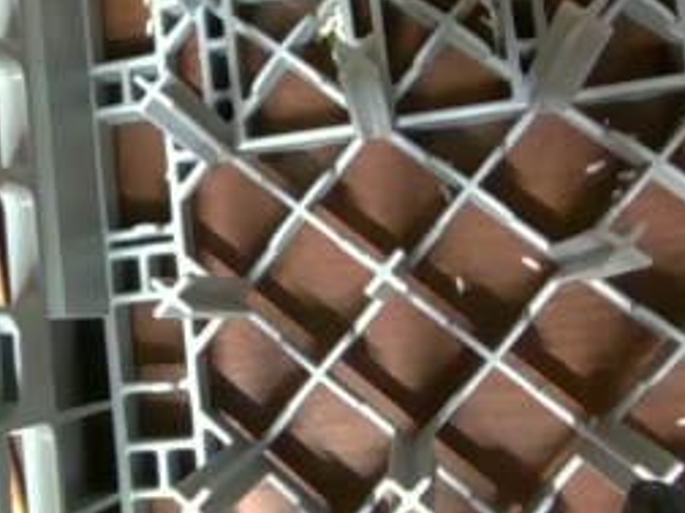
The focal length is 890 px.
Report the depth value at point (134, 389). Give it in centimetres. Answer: ~29.7cm
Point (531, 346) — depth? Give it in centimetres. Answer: ~29.6cm
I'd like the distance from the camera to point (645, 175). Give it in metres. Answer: ~0.282m
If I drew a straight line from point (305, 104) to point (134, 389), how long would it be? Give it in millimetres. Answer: ~114mm
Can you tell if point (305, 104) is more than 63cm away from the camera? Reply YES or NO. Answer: NO
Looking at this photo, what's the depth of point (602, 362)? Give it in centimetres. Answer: ~29.3cm
